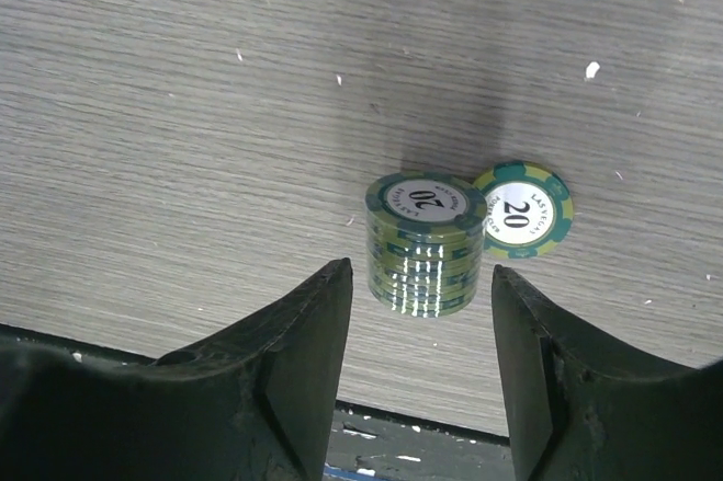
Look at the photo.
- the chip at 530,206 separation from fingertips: 5 centimetres.
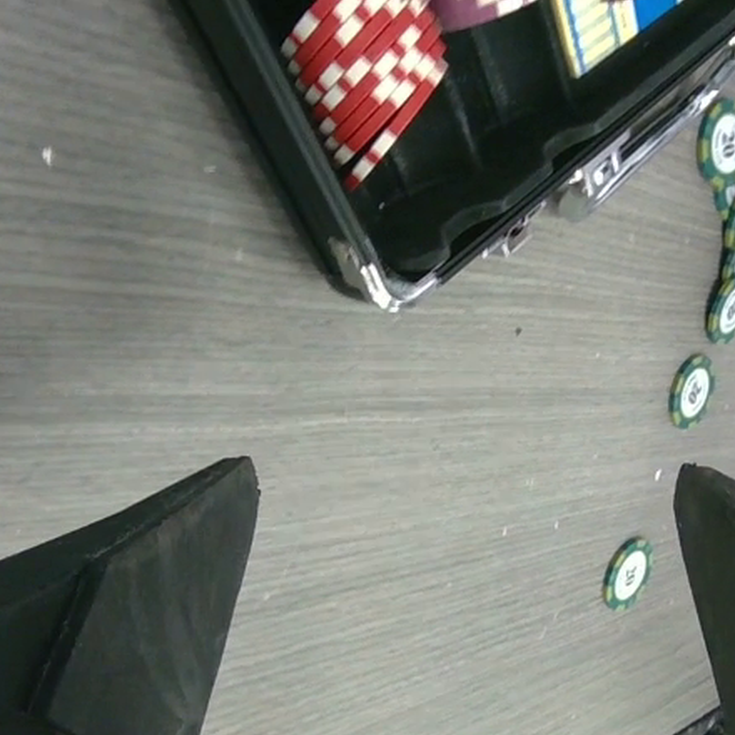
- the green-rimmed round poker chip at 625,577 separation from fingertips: 25 centimetres.
